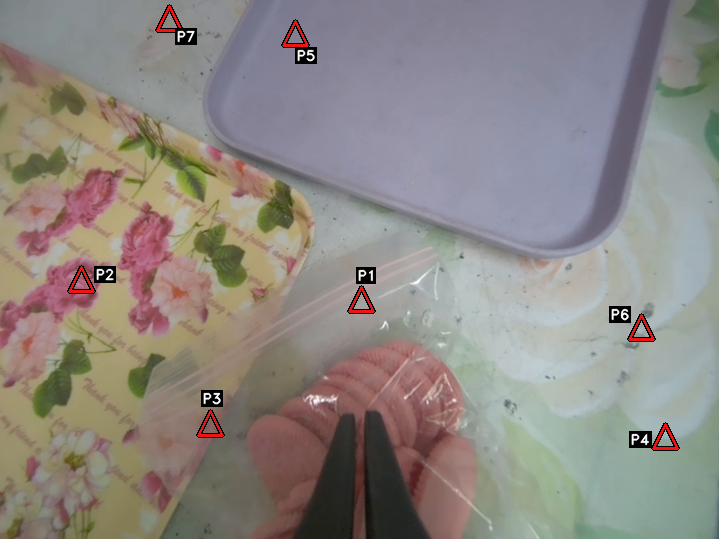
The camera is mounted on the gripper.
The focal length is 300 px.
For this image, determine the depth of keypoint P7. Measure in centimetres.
20.6 centimeters
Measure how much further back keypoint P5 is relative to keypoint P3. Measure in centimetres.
3.9 centimeters
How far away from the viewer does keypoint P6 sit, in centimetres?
13.2 centimeters
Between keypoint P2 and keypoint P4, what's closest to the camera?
keypoint P4
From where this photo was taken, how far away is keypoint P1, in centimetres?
15.1 centimeters
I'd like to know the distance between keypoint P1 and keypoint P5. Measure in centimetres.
16.1 centimeters
